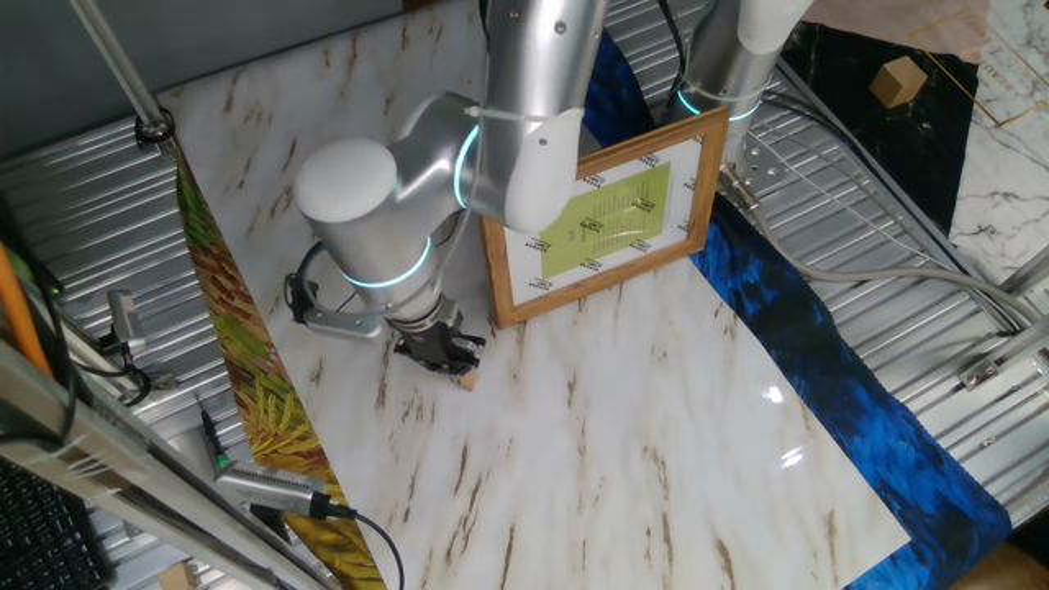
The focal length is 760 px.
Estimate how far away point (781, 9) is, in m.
0.90
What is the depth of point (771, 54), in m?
0.98
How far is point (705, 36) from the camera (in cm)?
98.8
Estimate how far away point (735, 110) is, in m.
1.06
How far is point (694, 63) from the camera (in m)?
1.03
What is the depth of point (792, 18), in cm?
93.2
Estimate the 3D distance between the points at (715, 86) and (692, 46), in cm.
6.1
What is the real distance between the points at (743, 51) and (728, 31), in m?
0.03
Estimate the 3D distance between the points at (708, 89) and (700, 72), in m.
0.03
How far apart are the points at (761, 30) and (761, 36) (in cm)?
1.4
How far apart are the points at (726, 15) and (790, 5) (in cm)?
7.5
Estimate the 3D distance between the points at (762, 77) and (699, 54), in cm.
9.3
